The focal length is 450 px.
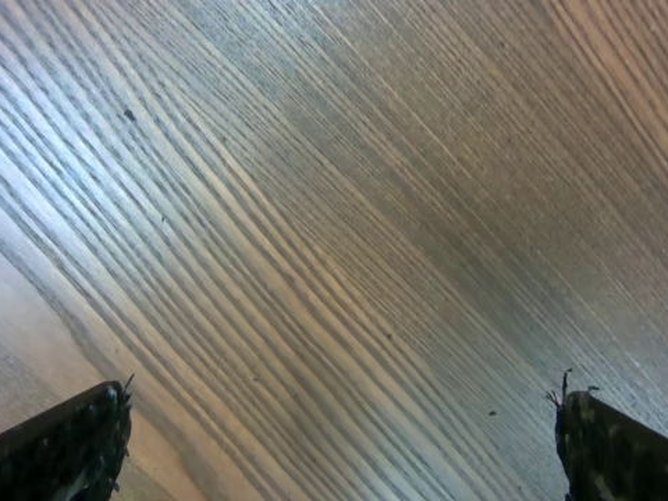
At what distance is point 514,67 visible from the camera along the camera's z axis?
6.34 inches

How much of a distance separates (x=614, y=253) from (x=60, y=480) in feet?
0.62

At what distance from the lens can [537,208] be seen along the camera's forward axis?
0.17 metres

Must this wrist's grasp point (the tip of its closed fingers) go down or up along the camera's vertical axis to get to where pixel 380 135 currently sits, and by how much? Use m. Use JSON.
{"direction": "up", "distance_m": 0.078}

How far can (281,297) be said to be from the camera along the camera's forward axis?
197mm

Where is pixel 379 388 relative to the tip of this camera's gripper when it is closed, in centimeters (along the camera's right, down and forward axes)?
(1.8, 2.9, 10.9)

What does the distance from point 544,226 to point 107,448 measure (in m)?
0.16

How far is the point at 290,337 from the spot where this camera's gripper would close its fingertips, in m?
0.11

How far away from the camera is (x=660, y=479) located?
0.06 m

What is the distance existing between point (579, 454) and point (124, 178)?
7.27 inches

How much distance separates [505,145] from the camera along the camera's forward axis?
169 mm

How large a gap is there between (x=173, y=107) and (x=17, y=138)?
7.0cm

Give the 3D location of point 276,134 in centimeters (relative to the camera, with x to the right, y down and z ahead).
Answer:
(-2.2, -4.5, 17.8)

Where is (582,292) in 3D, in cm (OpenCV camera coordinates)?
(10.2, 1.7, 18.1)

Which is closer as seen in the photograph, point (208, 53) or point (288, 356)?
point (208, 53)

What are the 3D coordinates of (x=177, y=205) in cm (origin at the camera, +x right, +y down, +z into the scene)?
(-6.5, -1.9, 19.1)

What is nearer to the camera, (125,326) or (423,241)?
(423,241)

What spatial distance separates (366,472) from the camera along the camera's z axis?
0.715 feet

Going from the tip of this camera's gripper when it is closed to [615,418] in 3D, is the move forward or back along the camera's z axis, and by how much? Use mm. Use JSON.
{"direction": "back", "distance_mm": 19}

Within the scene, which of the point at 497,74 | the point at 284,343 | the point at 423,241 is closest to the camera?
the point at 497,74

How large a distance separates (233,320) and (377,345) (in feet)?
0.21

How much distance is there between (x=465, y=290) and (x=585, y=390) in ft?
0.23

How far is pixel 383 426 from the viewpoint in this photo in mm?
210

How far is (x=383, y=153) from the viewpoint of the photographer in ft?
0.57

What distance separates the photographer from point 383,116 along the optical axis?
17.1cm

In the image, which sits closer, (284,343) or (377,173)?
(377,173)

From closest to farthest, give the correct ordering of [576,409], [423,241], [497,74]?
[576,409], [497,74], [423,241]
